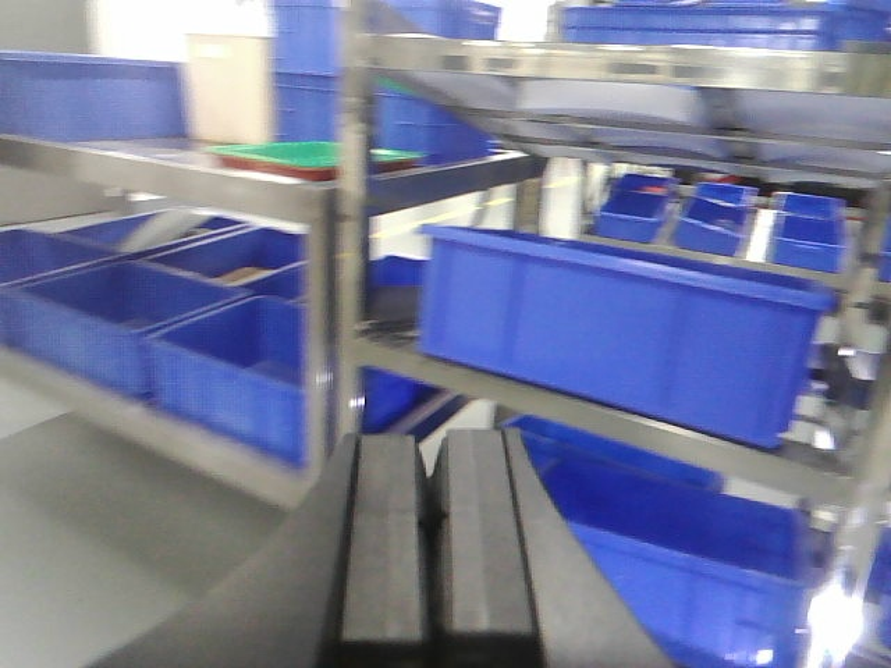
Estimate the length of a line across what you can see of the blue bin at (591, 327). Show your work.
True size ≈ 44.6 cm
Edge pixels: (424, 296), (807, 367)
Size in the image = √((807 - 424)² + (367 - 296)²) = 390 px
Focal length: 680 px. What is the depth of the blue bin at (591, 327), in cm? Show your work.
Distance = focal length × true size / size in the image = 680 × 44.6 / 390 = 77.8 cm
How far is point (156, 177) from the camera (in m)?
1.10
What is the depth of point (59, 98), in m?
1.34
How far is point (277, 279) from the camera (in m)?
1.74
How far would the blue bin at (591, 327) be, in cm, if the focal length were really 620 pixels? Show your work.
Distance = focal length × true size / size in the image = 620 × 44.6 / 390 = 70.9 cm
